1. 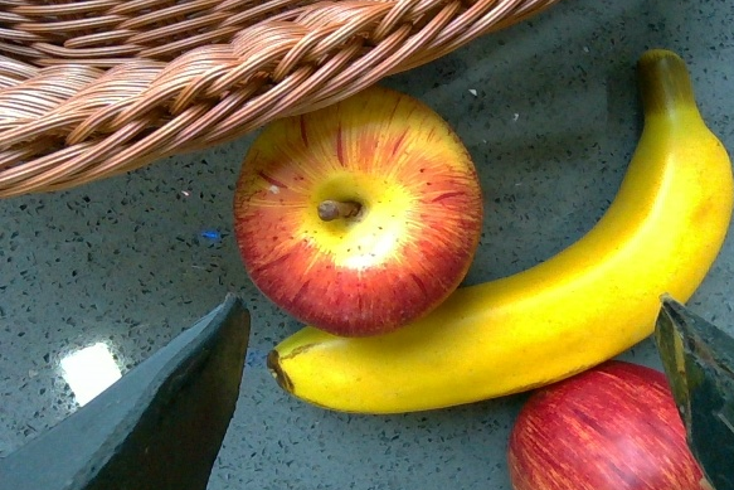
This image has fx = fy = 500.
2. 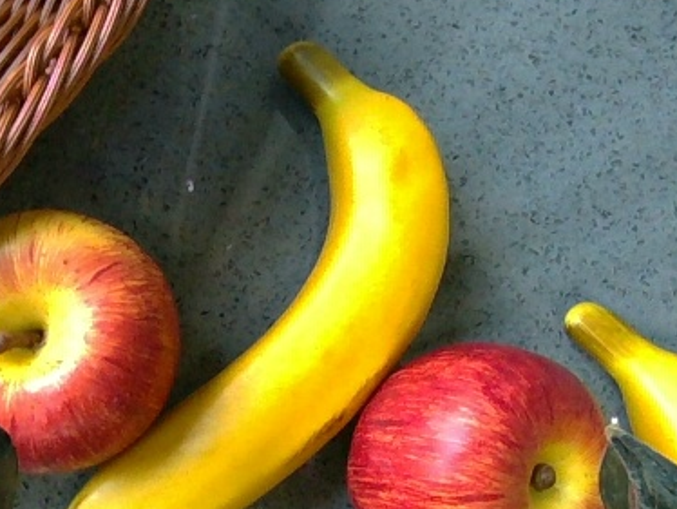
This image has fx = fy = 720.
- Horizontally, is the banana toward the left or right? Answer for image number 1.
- Right.
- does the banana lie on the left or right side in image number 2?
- Left.
